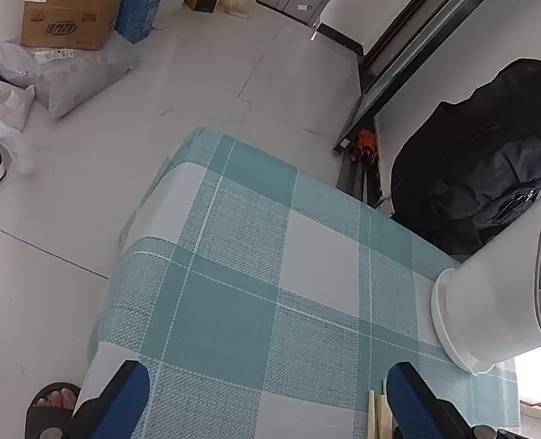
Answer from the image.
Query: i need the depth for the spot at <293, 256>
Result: Its depth is about 9.4 in.
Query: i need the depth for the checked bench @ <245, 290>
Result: Its depth is about 8.1 in.
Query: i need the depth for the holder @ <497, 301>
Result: Its depth is about 8.4 in.
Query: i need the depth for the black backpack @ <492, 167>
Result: Its depth is about 16.5 in.
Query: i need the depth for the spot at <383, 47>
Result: Its depth is about 71.9 in.
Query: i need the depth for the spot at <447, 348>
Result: Its depth is about 9.9 in.
